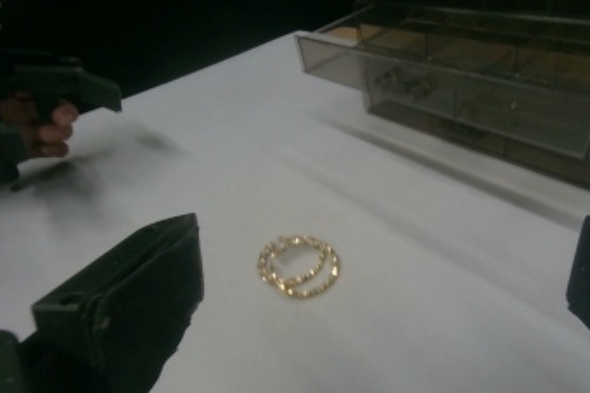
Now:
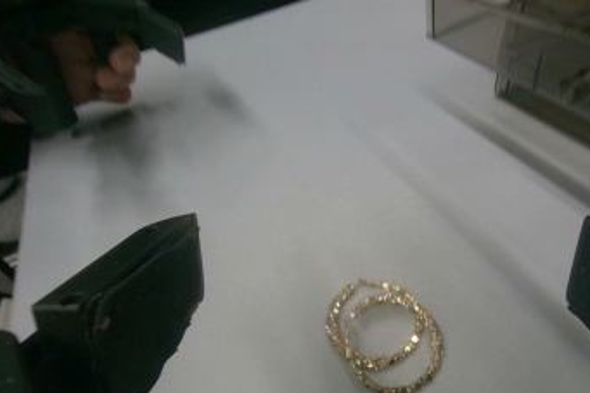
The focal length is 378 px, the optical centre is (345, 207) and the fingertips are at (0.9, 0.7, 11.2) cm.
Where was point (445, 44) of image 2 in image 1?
[318, 76]
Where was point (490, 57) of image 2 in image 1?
[354, 82]
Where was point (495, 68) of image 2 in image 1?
[359, 88]
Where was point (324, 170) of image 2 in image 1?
[244, 177]
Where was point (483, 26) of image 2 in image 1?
[344, 62]
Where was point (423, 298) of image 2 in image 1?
[324, 240]
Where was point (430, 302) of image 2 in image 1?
[329, 242]
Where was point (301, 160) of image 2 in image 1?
[226, 173]
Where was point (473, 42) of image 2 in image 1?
[338, 72]
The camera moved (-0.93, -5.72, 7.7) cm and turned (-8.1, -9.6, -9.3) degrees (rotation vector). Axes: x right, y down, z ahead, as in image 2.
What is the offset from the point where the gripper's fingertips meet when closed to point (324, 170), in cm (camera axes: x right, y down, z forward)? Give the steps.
Match in image 1: (244, 177)
Lens distortion: small
Corrected for the turn = (244, 177) rotated by (8.1, 9.6, 9.3) degrees = (318, 113)
Disparity in y = 113 - 170 = -57 px
Pixels from centre = 113 - 207 = -94 px
Depth = (focal length * move down - pixels from centre * move ahead) / disparity = (378 * (-5.72) - (-94) * 7.7) / (-57) = (-2162.16 - (-723.8)) / (-57) = -1438.36 / (-57) = 25.2 cm
Right of the camera = (x - centre x) * depth / focal length = (324 - 345) * 25.2 / 378 = -1.4 cm
Down from the camera = (y - centre y) * depth / focal length = (170 - 207) * 25.2 / 378 = -2.5 cm
From the fingertips = (right, down, depth) - fingertips = (-1.4, -2.5, 25.2) - (0.9, 0.7, 11.2) = (-2.3, -3.2, 14.0) cm
Would closing now pinch that exact spot? no
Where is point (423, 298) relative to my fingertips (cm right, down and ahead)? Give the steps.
Match in image 1: (324, 240)
Lens distortion: small
Corrected for the turn = (324, 240) rotated by (8.1, 9.6, 9.3) degrees = (387, 188)
Disparity in y = 188 - 298 = -110 px
Pixels from centre = 188 - 207 = -19 px
Depth = (focal length * move down - pixels from centre * move ahead) / disparity = (378 * (-5.72) - (-19) * 7.7) / (-110) = (-2162.16 - (-146.3)) / (-110) = -2015.86 / (-110) = 18.3 cm
Right of the camera = (x - centre x) * depth / focal length = (423 - 345) * 18.3 / 378 = 3.8 cm
Down from the camera = (y - centre y) * depth / focal length = (298 - 207) * 18.3 / 378 = 4.4 cm
From the fingertips = (right, down, depth) - fingertips = (3.8, 4.4, 18.3) - (0.9, 0.7, 11.2) = (2.9, 3.7, 7.1) cm
Would closing now pinch that exact spot? no
